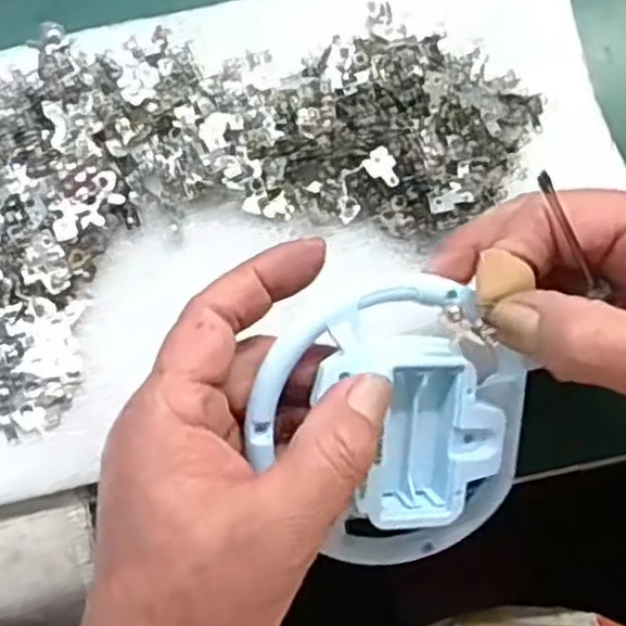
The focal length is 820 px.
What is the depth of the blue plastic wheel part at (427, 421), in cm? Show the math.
Edges: (389, 283), (389, 566)
Real span ≈ 9.7 cm
Apparent span = 566 - 283 = 283 px
Depth = focal length × real span / apparent span = 820 × 9.7 / 283 = 28.1 cm
